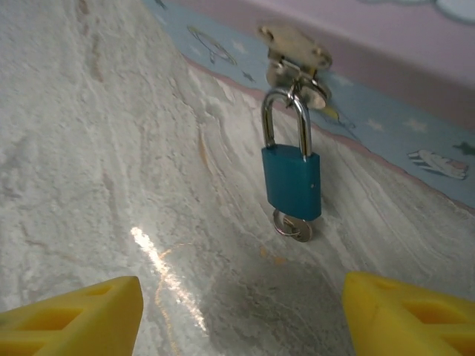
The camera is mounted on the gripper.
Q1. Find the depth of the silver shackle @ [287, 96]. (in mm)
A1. ~91 mm

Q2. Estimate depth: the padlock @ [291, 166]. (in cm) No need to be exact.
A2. ~10 cm

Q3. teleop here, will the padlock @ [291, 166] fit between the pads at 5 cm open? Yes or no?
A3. Yes

